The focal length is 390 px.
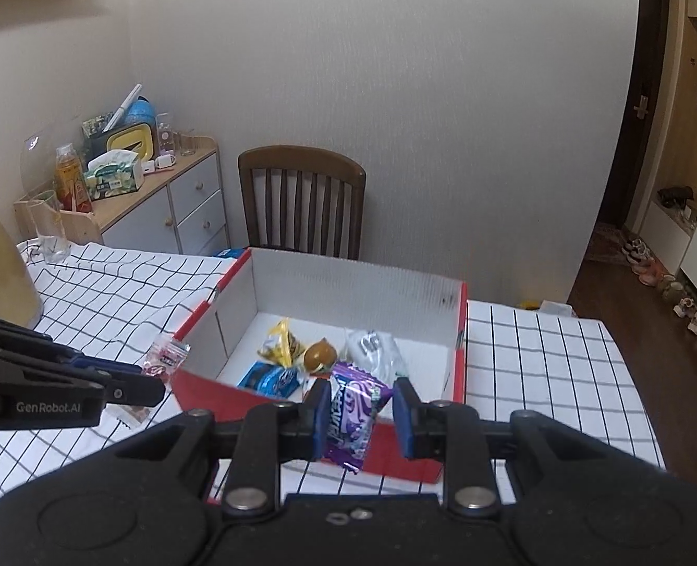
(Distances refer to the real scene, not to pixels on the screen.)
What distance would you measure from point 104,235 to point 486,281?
1.184 metres

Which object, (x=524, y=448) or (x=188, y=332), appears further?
(x=188, y=332)

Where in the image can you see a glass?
(51,228)

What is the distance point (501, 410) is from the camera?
41.4 centimetres

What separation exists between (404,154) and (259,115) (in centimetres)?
46.9

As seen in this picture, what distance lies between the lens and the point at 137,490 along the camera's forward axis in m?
0.053

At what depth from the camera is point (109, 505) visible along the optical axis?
0.047 meters

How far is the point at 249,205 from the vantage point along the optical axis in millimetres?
1281

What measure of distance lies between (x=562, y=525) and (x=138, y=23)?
4.973ft

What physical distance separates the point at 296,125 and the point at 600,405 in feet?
3.543

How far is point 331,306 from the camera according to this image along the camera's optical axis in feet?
1.674

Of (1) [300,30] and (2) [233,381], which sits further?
(1) [300,30]

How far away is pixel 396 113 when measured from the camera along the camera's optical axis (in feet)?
3.454

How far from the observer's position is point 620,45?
30.09 inches

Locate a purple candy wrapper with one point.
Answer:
(352, 413)

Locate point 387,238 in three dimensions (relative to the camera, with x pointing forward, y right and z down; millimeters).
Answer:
(1295, 129, -148)

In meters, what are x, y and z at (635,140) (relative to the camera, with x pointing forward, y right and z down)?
(2.160, 2.119, -1.090)

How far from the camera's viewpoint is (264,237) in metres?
1.356
